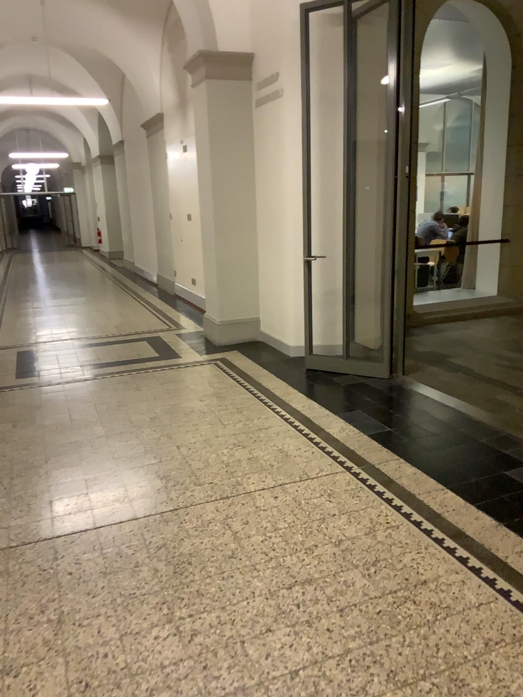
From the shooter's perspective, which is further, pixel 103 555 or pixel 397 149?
pixel 397 149

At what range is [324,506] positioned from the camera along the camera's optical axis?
2.98m

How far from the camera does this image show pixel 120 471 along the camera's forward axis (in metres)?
3.43

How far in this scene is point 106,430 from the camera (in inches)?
160

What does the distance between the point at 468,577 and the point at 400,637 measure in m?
0.47

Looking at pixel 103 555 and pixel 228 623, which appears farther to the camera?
pixel 103 555

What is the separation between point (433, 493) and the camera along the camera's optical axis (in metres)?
3.06

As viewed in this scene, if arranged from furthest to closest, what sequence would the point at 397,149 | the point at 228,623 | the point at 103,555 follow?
the point at 397,149 > the point at 103,555 > the point at 228,623

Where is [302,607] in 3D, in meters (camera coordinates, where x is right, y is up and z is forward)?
(0.16, -1.04, 2.24)

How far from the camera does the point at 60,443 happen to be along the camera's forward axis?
3.85 metres

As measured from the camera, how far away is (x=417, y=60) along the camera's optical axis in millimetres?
4535

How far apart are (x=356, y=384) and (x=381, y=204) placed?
154cm

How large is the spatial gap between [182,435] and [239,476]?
0.75m

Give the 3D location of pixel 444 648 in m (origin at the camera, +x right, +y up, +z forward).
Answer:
(0.64, -1.08, 2.01)

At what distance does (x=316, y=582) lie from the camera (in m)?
2.38

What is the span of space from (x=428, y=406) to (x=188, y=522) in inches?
87.6

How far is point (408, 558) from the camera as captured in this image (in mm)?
2512

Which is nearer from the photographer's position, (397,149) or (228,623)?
(228,623)

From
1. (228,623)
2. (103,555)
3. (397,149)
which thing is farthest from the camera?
(397,149)

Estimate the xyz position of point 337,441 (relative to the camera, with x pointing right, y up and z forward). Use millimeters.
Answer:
(509, -659, 3783)

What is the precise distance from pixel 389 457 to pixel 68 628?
2053 millimetres

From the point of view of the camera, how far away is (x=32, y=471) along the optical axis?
3471 mm

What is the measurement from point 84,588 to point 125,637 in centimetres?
37
